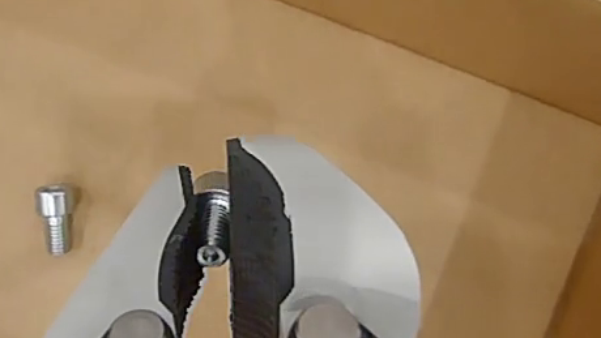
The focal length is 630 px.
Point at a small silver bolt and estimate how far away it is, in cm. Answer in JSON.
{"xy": [56, 202], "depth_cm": 19.7}
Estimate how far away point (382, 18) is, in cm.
18.7
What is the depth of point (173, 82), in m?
0.204
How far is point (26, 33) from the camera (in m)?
0.205
